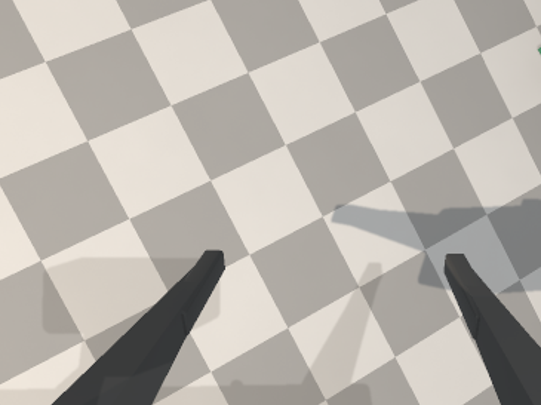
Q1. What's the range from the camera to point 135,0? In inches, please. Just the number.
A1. 8.9

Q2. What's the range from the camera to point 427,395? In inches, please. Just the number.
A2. 8.2

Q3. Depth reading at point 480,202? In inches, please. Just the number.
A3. 8.5

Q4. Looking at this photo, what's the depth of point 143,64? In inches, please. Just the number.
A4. 8.8

